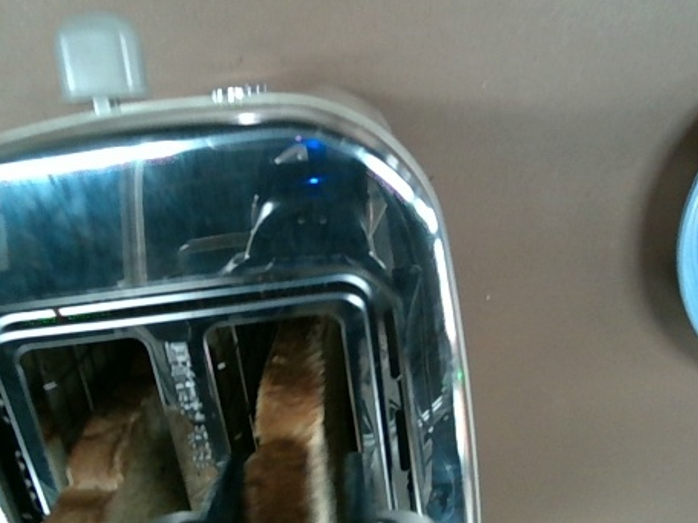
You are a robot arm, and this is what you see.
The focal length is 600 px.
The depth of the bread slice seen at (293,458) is 0.146 metres.
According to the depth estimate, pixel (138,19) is 0.299 metres from the camera.
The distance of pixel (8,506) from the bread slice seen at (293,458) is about 0.091 metres.
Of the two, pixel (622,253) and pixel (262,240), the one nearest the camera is pixel (262,240).
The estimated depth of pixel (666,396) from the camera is 0.372 metres.
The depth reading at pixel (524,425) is 0.377 metres.
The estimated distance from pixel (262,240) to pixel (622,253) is 0.265 metres.
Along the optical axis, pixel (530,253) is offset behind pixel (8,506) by 0.173 metres.
